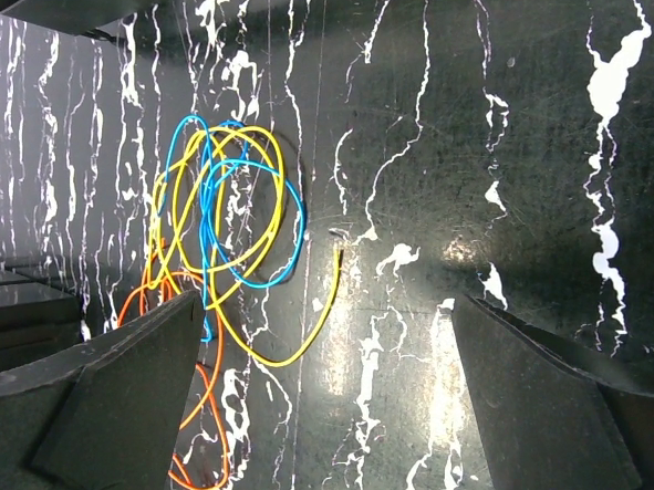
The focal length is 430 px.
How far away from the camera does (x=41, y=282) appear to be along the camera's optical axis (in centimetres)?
46.7

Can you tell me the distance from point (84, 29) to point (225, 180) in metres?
0.175

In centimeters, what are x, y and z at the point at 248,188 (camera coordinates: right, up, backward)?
(-4.5, 3.3, -25.1)

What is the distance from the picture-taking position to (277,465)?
0.808 ft

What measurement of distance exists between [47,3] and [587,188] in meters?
0.326

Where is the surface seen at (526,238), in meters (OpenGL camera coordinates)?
(0.073, 0.002, -0.157)

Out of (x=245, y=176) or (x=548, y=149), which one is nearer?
(x=548, y=149)

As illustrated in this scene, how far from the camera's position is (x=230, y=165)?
0.261 meters

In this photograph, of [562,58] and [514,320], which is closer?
[514,320]

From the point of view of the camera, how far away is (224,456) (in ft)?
0.910

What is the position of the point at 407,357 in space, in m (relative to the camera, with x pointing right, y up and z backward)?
(0.036, -0.050, -0.190)

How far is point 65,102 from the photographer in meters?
0.408

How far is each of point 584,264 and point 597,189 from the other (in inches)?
1.01

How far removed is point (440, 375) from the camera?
181 mm

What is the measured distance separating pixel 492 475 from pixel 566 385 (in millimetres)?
51

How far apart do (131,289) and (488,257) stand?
11.09 inches

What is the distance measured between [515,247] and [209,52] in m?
0.217

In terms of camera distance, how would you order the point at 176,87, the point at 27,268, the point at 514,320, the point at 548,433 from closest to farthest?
the point at 548,433, the point at 514,320, the point at 176,87, the point at 27,268

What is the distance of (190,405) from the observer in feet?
0.977

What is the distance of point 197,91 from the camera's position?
0.913 feet

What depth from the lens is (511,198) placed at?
16.0 centimetres

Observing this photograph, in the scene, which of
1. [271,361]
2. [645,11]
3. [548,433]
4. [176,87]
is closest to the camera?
[548,433]

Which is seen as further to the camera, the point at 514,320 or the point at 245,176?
the point at 245,176
